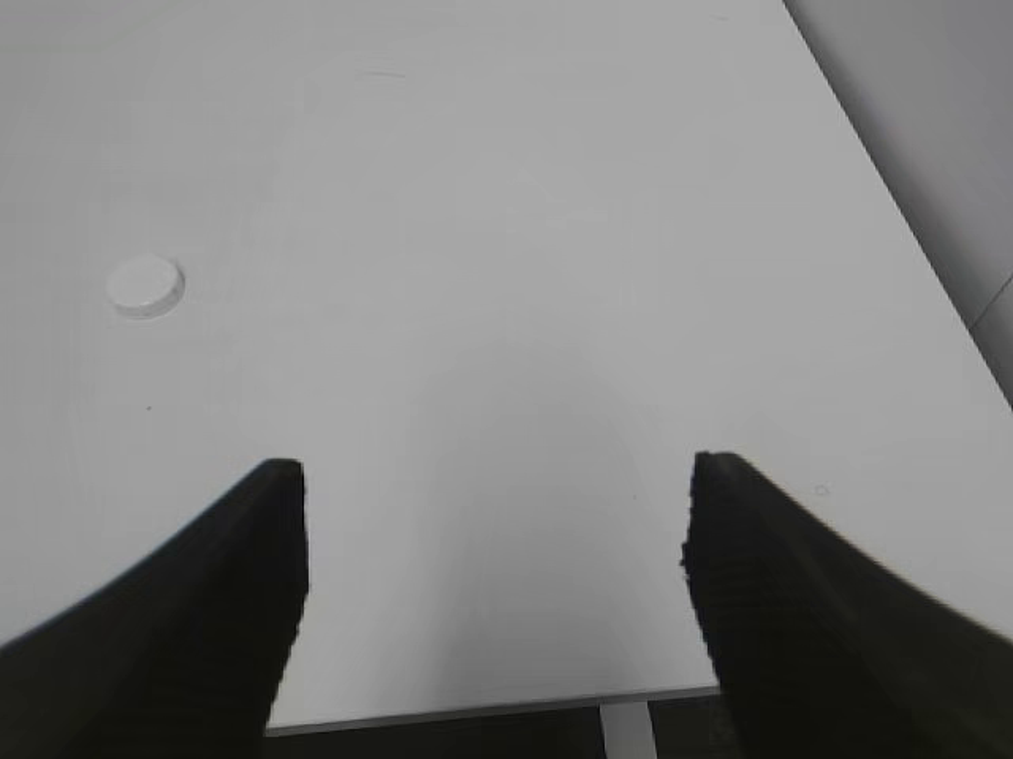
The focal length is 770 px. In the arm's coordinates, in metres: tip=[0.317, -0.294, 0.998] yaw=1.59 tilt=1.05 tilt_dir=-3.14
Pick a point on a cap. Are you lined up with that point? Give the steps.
Cap: pixel (144, 285)
Spot straight below the gripper: below the image
Error right in the image: about -0.192 m
Error up in the image: about 0.248 m
Image right, in the arm's axes = (cos(yaw), sin(yaw)) = (cos(1.59), sin(1.59)) = (-0.019, 1.000)
Image up, in the arm's axes = (-sin(yaw), cos(yaw)) = (-1.000, -0.019)
Move = error right * image right + error up * image up = -0.192 * (-0.019, 1.000) + 0.248 * (-1.000, -0.019) = (-0.244, -0.197) m
Target = tip + move = (0.317, -0.294) + (-0.244, -0.197) = (0.073, -0.491) m
Distance to move = sqrt((-0.244)^2 + (-0.197)^2) = 0.314 m
Lined up (within 0.02 m)? 0.314 >= 0.02, so no
